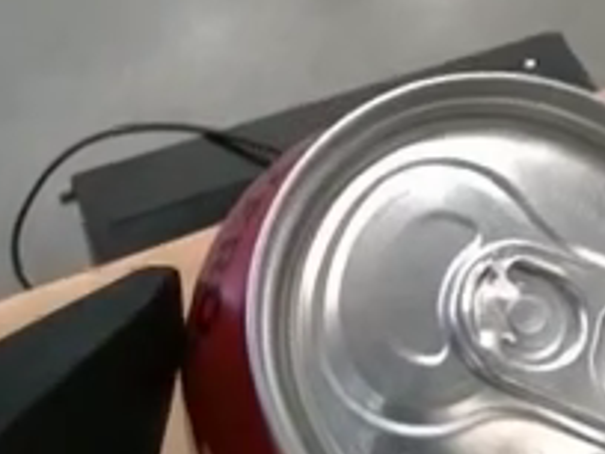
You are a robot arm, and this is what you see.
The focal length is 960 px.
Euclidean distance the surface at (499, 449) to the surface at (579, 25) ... 1.51 meters
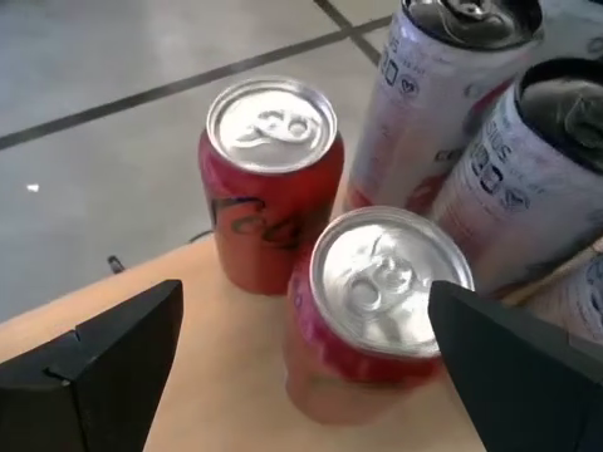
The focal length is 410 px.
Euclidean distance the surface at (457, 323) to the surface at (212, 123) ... 0.12 meters
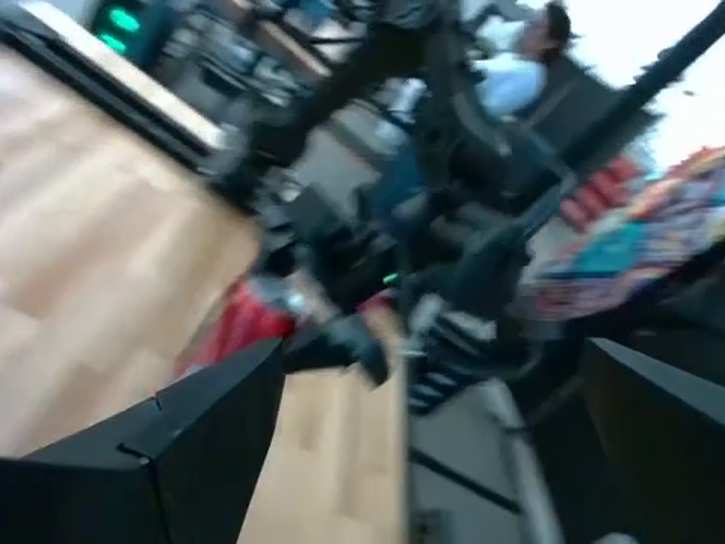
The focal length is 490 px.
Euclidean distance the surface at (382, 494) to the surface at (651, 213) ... 1.47 meters
